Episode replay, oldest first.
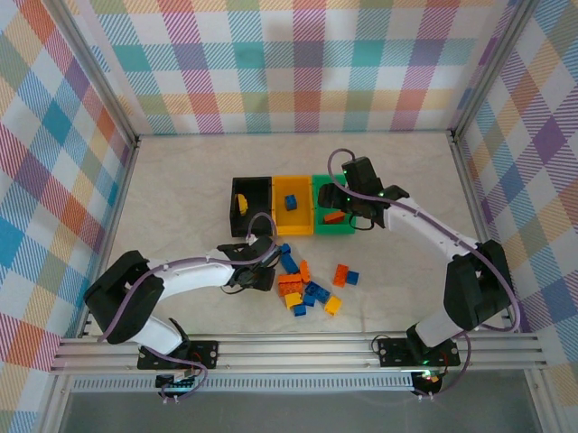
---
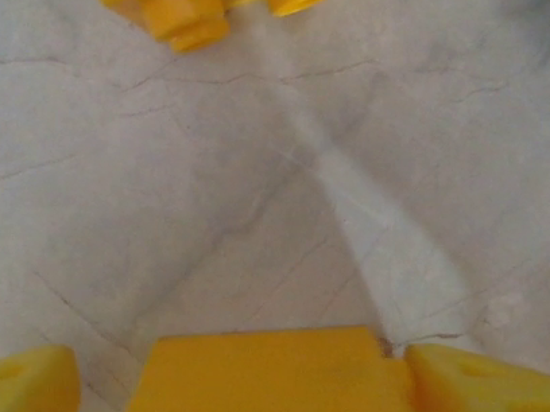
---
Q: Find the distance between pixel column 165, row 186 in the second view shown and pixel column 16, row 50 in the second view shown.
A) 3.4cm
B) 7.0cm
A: A
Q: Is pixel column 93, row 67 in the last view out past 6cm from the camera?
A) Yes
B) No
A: A
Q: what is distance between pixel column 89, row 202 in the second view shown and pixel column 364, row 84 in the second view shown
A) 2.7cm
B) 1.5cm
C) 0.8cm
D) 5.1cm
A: D
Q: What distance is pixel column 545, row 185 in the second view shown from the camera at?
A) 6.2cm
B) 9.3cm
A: B
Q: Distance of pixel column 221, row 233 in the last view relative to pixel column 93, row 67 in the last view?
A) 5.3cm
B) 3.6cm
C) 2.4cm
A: B
